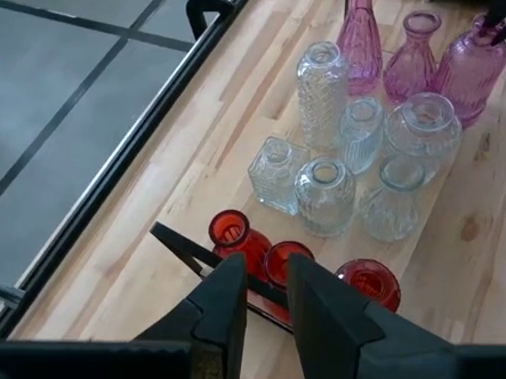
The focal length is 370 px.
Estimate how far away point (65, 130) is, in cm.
193.2
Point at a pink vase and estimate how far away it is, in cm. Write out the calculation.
Location: (411, 65)
Opposite edges: (396, 51), (435, 66)
Span in the image = √((435 - 396)² + (66 - 51)²) = 42 px
Real span ≈ 4.7 cm
Distance from the camera = focal length × real span / span in the image = 370 × 4.7 / 42 = 41.4 cm
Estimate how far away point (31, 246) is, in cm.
163.3
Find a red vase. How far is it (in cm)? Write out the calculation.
Location: (366, 274)
Opposite edges: (348, 262), (400, 297)
Span in the image = √((400 - 348)² + (297 - 262)²) = 63 px
Real span ≈ 4.3 cm
Distance from the camera = focal length × real span / span in the image = 370 × 4.3 / 63 = 25.3 cm
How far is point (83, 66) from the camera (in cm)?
214.7
